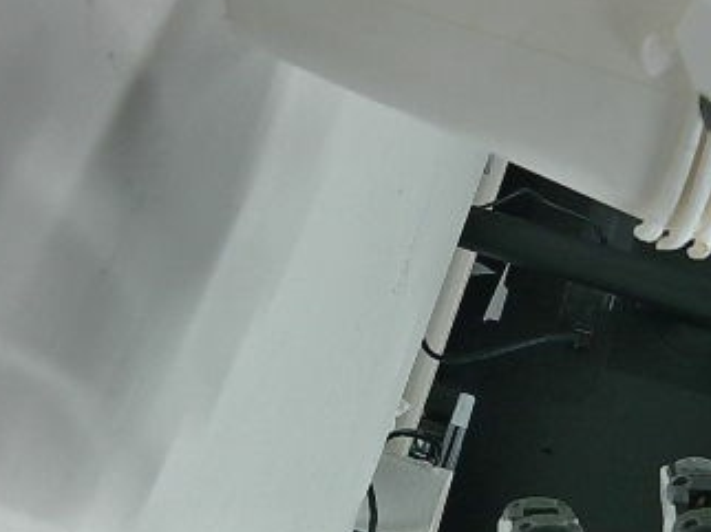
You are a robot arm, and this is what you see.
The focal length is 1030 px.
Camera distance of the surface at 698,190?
approximately 20.1 cm

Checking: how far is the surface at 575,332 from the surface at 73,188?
approximately 67.9 cm

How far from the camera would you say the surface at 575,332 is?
approximately 83.4 cm

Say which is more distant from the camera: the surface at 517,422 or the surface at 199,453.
the surface at 517,422

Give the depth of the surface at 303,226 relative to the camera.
approximately 34.0 cm

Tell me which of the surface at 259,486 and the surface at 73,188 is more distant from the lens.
the surface at 259,486

